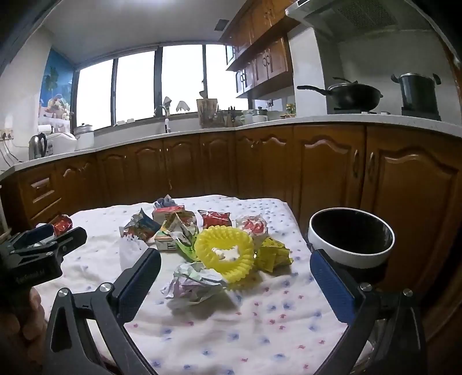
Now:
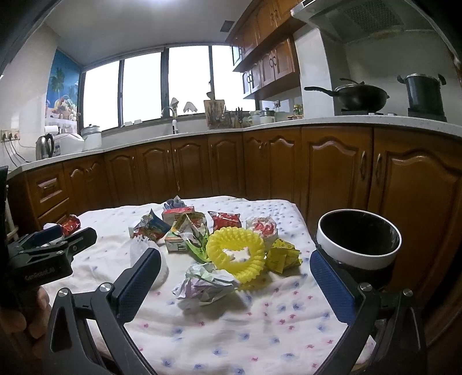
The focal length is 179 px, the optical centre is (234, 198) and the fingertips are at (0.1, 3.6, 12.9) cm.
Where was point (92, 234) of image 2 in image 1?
[82, 234]
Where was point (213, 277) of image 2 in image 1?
[201, 277]
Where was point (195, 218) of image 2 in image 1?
[185, 217]
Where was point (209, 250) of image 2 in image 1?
[197, 249]
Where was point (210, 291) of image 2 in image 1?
[198, 290]
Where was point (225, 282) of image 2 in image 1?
[213, 282]
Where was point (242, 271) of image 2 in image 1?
[231, 270]
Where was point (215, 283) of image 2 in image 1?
[203, 283]
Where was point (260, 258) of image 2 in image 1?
[249, 257]
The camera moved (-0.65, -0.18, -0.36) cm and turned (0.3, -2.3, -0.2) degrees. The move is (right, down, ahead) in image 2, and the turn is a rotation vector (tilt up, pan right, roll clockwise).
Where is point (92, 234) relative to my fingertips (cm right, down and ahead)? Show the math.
Match in image 1: (82, 234)
Lens distortion: too large to triangulate
Estimated depth ≈ 14.1 cm
Right of the camera ≈ -15.0 cm
Down from the camera ≈ 3.9 cm
From the fingertips = (right, down, depth) - fingertips = (-15.0, 3.9, 14.1) - (0.1, 3.6, 12.9) = (-15.1, 0.3, 1.2) cm
Is that point where the fingertips would close? no
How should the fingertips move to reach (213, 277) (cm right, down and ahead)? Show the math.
Match in image 1: (201, 277)
Lens distortion: small
Corrected for the turn = (201, 277) rotated by (-0.3, 2.3, 0.2) degrees = (208, 277)
Disparity in x = 208 - 213 = -5 px, too small to triangulate
Estimated depth ≈ 19.7 cm
Right of the camera ≈ -2.5 cm
Down from the camera ≈ 9.5 cm
From the fingertips = (right, down, depth) - fingertips = (-2.5, 9.5, 19.7) - (0.1, 3.6, 12.9) = (-2.6, 5.9, 6.8) cm
Is that point where the fingertips would close? no
